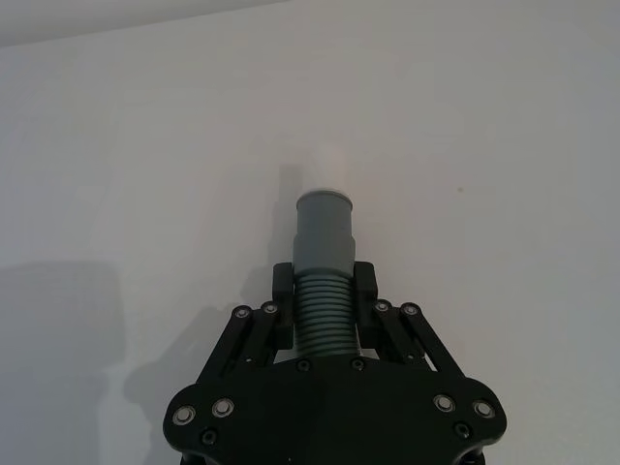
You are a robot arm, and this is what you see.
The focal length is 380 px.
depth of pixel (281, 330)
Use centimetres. 14.4 centimetres
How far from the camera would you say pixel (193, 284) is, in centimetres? 19.2 centimetres
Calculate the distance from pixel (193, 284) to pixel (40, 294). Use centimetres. 7.8 centimetres
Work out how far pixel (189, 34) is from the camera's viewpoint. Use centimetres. 29.1 centimetres
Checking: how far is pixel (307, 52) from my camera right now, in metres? 0.273 metres
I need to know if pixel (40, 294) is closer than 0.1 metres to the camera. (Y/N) N
